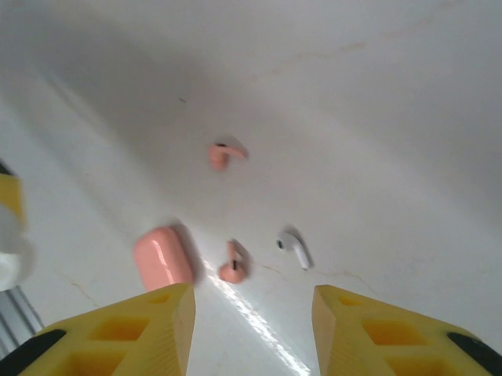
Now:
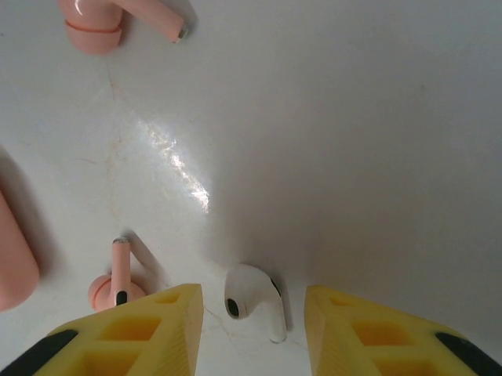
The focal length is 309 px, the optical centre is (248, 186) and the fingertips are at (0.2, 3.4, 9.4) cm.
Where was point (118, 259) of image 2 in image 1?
[229, 250]
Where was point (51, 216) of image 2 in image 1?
[198, 245]
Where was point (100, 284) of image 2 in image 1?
[222, 267]
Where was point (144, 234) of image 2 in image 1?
[241, 240]
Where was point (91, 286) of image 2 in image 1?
[218, 269]
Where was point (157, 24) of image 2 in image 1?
[237, 154]
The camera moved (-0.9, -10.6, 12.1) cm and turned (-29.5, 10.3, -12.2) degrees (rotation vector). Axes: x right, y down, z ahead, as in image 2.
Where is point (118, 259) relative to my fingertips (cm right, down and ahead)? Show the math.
Match in image 1: (229, 250)
Lens distortion: small
Corrected for the turn = (229, 250) rotated by (29.5, -10.3, 12.2) degrees = (173, 75)
Shift in y = 75 - 259 = -184 px
Pixels from centre = 75 - 186 = -111 px
Depth = (focal length × move down - pixels from centre × move ahead) / shift = (309 × (-10.6) - (-111) × 12.1) / (-184) = (-3275.4 - (-1343.1)) / (-184) = -1932.3 / (-184) = 10.5 cm
Right of the camera = (x - centre x) × depth / focal length = (118 - 248) × 10.5 / 309 = -4.4 cm
Down from the camera = (y - centre y) × depth / focal length = (259 - 186) × 10.5 / 309 = 2.5 cm
From the fingertips = (right, down, depth) - fingertips = (-4.4, 2.5, 10.5) - (0.2, 3.4, 9.4) = (-4.6, -0.9, 1.1) cm
Would closing now pinch that exact spot? maybe
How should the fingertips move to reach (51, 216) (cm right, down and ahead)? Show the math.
Match in image 1: (198, 245)
Lens distortion: small
Corrected for the turn = (198, 245) rotated by (29.5, -10.3, 12.2) degrees = (139, 61)
Shift in y = 61 - 216 = -155 px
Pixels from centre = 61 - 186 = -125 px
Depth = (focal length × move down - pixels from centre × move ahead) / shift = (309 × (-10.6) - (-125) × 12.1) / (-155) = (-3275.4 - (-1512.5)) / (-155) = -1762.9 / (-155) = 11.4 cm
Right of the camera = (x - centre x) × depth / focal length = (51 - 248) × 11.4 / 309 = -7.3 cm
Down from the camera = (y - centre y) × depth / focal length = (216 - 186) × 11.4 / 309 = 1.1 cm
From the fingertips = (right, down, depth) - fingertips = (-7.3, 1.1, 11.4) - (0.2, 3.4, 9.4) = (-7.5, -2.3, 2.0) cm
Would closing now pinch that exact spot? no
